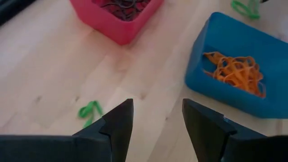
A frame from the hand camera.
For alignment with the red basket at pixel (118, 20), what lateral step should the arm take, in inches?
left 1.8 in
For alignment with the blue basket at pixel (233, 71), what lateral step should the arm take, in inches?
right 5.6 in
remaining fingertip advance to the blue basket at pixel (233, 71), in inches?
approximately 5.6 in
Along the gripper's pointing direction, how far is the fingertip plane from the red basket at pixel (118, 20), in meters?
approximately 0.115 m
